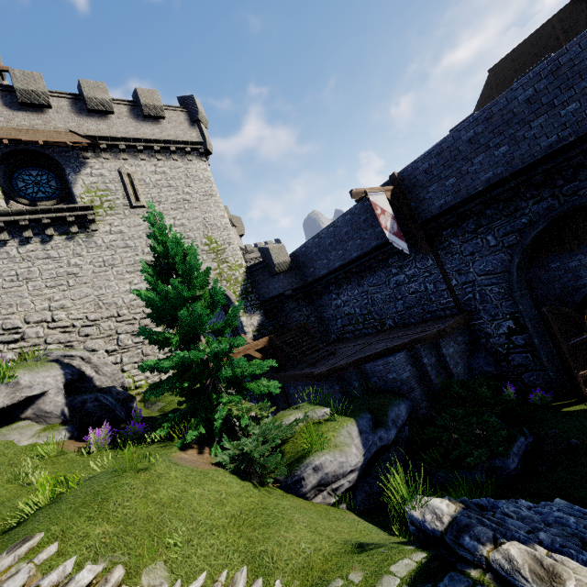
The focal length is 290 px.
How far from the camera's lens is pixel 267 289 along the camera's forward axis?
20.0 meters

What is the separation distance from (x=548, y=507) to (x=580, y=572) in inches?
128

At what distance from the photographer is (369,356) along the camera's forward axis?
11.9 metres

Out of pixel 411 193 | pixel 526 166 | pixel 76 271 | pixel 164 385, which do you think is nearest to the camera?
pixel 164 385

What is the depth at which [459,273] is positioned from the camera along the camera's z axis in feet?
42.6

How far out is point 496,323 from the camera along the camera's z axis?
12289 millimetres

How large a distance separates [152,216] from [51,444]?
7125 mm

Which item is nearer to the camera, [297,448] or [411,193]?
[297,448]

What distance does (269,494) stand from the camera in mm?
5977

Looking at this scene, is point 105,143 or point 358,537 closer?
point 358,537

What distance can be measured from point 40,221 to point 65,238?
1271 mm

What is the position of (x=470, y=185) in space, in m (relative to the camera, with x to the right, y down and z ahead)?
(6.84, -4.18, 11.38)

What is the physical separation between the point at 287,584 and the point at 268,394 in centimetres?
1340

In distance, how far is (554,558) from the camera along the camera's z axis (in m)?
3.47

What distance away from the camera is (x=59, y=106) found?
1631cm

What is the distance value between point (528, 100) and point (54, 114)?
2201cm

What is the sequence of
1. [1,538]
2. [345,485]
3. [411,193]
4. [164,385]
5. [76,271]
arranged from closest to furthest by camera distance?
[1,538]
[345,485]
[164,385]
[411,193]
[76,271]

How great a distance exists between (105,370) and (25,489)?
18.2 feet

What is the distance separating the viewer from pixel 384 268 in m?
15.7

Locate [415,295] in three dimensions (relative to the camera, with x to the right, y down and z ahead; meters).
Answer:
(6.19, 0.12, 14.84)

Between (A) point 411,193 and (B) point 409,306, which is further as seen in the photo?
(B) point 409,306

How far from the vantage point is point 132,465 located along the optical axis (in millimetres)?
5590

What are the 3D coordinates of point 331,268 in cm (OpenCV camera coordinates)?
(238, -158, 1834)
